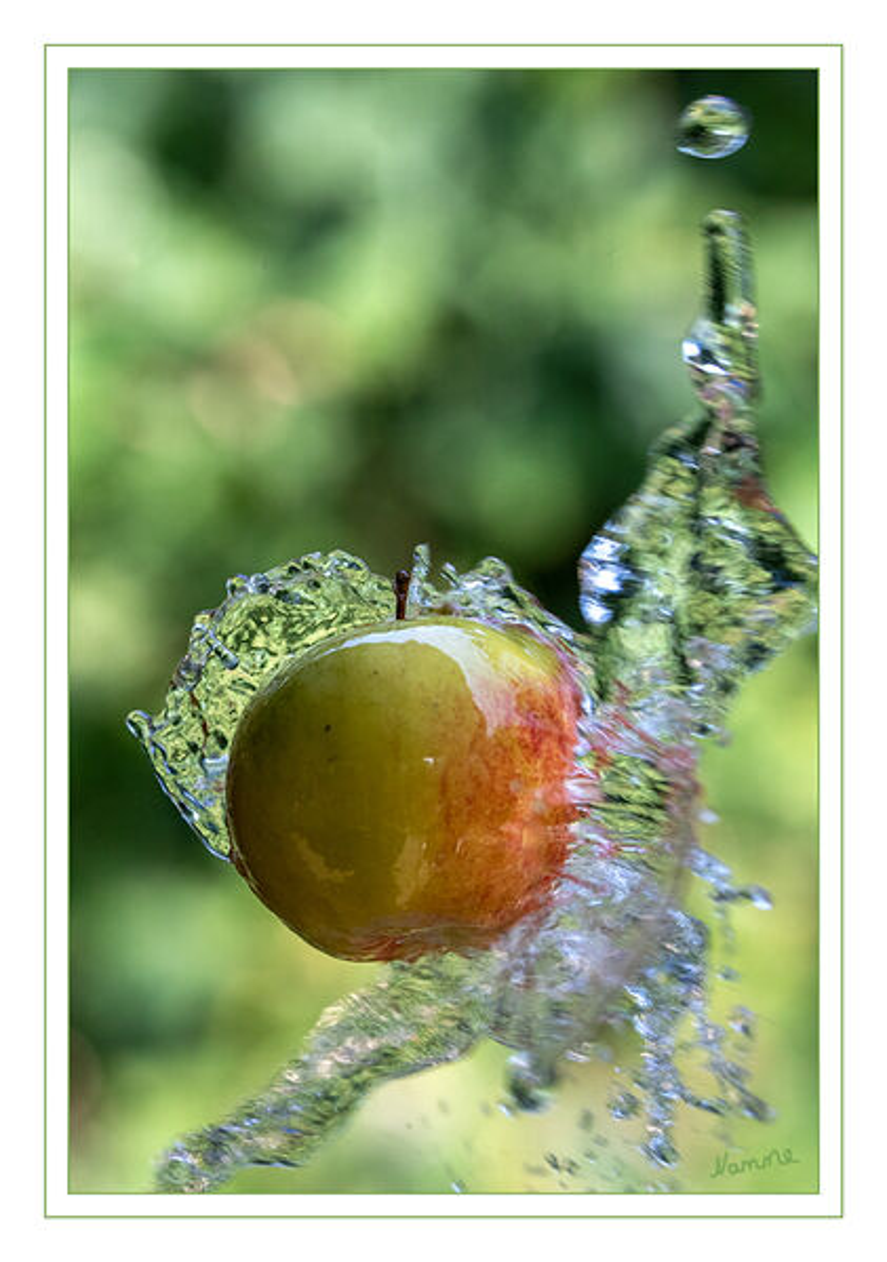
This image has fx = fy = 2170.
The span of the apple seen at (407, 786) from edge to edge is 7.8 cm.
